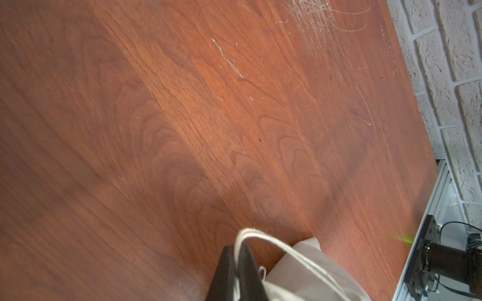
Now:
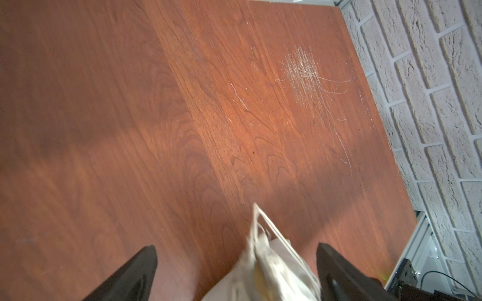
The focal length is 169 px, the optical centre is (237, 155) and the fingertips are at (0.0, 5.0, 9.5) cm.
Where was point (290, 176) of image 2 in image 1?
[308, 159]
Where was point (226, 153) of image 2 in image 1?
[222, 150]
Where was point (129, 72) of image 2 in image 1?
[26, 47]
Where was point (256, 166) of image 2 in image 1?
[265, 157]
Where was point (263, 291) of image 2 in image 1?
out of view
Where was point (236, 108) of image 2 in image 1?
[226, 78]
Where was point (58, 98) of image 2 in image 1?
out of view
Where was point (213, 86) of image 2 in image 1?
[185, 48]
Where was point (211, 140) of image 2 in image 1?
[197, 137]
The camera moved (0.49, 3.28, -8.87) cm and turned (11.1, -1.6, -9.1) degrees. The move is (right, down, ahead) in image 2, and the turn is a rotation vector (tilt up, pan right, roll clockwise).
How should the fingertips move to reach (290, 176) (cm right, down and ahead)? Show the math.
Match in image 1: (308, 159)
Lens distortion: small
With the camera's turn undone = (308, 159) rotated by (-11.1, 1.6, 9.1) degrees = (312, 205)
Shift in y = 205 - 176 = 29 px
Pixels from centre = 205 - 155 = 50 px
Depth = (focal length × move down - pixels from centre × move ahead) / shift = (169 × 3.28 - 50 × (-8.87)) / 29 = (554.32 - (-443.5)) / 29 = 997.82 / 29 = 34.4 cm
Right of the camera ≈ 10.7 cm
Down from the camera ≈ 4.0 cm
Offset = (right, down, depth) - fingertips = (10.7, 4.0, 34.4) - (0.0, 5.0, 9.5) = (10.7, -1.0, 24.9) cm
Between the fingers? no
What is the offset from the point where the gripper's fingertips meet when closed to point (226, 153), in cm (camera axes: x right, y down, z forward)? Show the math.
Match in image 1: (222, 150)
Lens distortion: small
With the camera's turn undone = (222, 150) rotated by (-11.1, 1.6, 9.1) degrees = (225, 181)
Shift in y = 181 - 153 = 28 px
Pixels from centre = 181 - 155 = 26 px
Depth = (focal length × move down - pixels from centre × move ahead) / shift = (169 × 3.28 - 26 × (-8.87)) / 28 = (554.32 - (-230.62)) / 28 = 784.94 / 28 = 28.0 cm
Right of the camera = (x - centre x) × depth / focal length = (226 - 237) × 28.0 / 169 = -1.8 cm
Down from the camera = (y - centre y) × depth / focal length = (153 - 155) × 28.0 / 169 = -0.3 cm
Offset = (right, down, depth) - fingertips = (-1.8, -0.3, 28.0) - (0.0, 5.0, 9.5) = (-1.8, -5.3, 18.5) cm
Between the fingers? no
